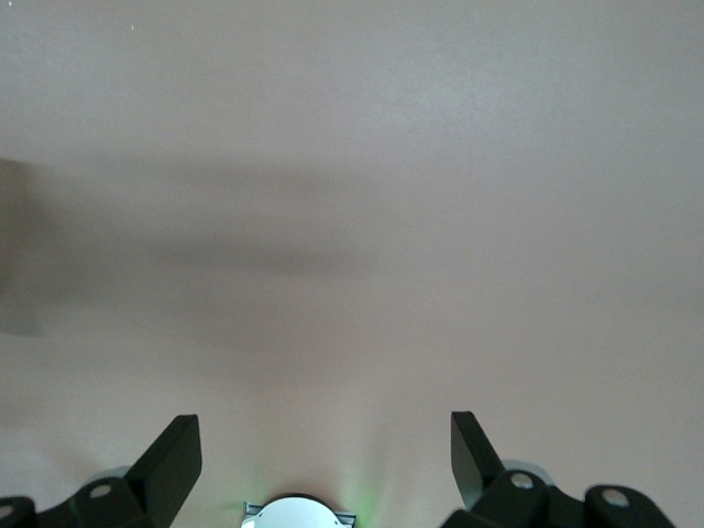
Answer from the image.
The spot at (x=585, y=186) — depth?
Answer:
About 52.8 cm.
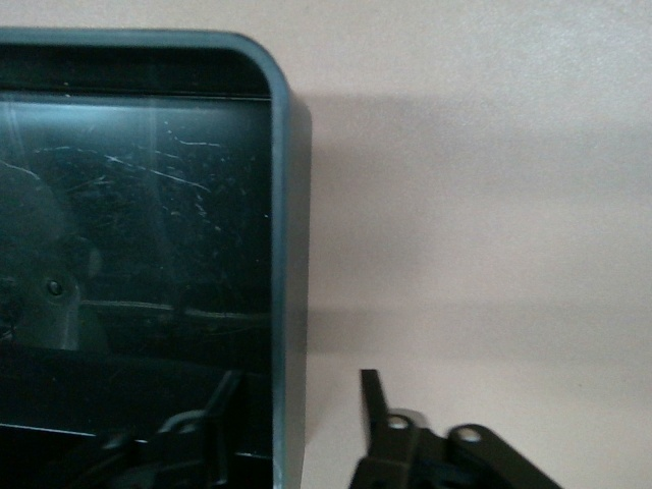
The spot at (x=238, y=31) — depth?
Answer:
About 17.8 cm.
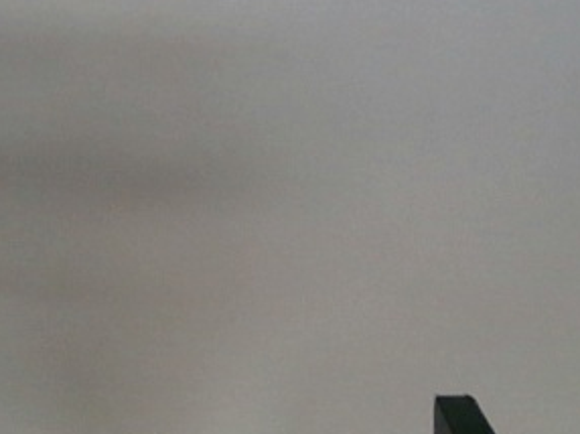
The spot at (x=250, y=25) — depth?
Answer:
About 57.8 cm.
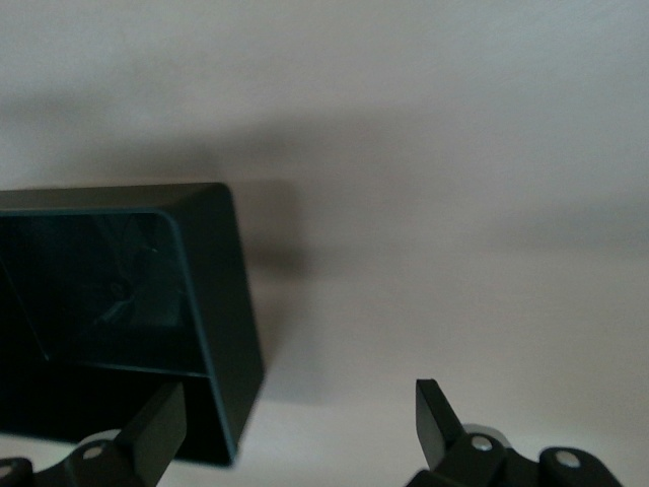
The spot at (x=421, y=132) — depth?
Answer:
About 29.3 cm.
